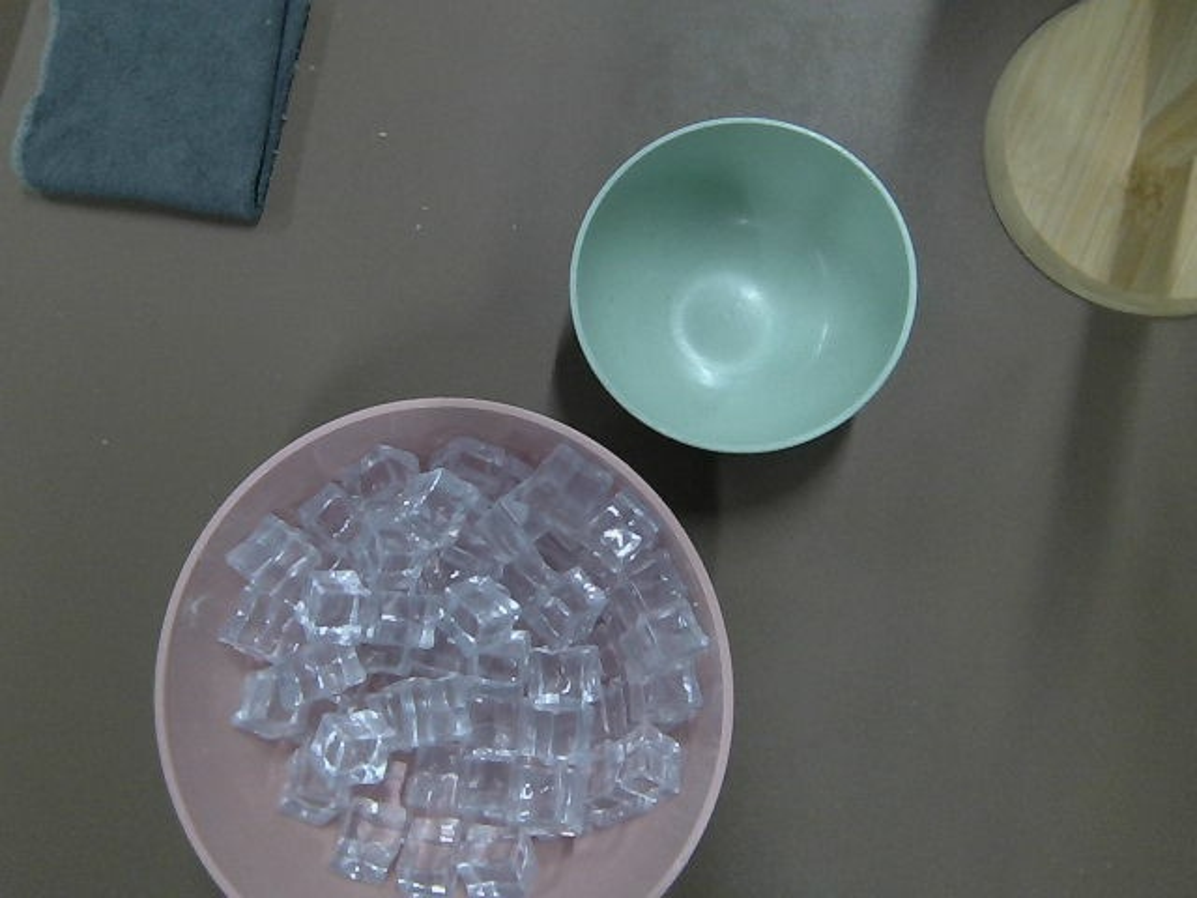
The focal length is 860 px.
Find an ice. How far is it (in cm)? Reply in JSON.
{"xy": [371, 831], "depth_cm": 33.3}
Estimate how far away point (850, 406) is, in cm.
33.3
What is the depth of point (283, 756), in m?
0.340
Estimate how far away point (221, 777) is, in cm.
31.7
